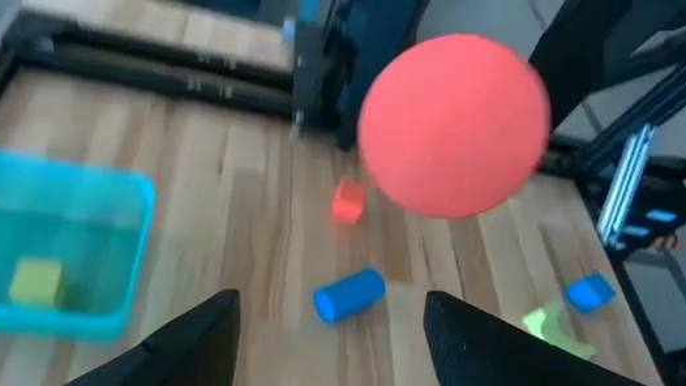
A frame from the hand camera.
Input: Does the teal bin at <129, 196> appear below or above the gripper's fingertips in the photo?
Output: Above
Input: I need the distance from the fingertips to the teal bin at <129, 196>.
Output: 298 millimeters
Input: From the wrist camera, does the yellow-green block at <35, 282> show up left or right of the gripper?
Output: Left
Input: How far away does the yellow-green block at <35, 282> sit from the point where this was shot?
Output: 309 millimeters
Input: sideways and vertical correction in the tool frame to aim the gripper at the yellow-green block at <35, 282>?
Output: Left: 207 millimeters / down: 80 millimeters
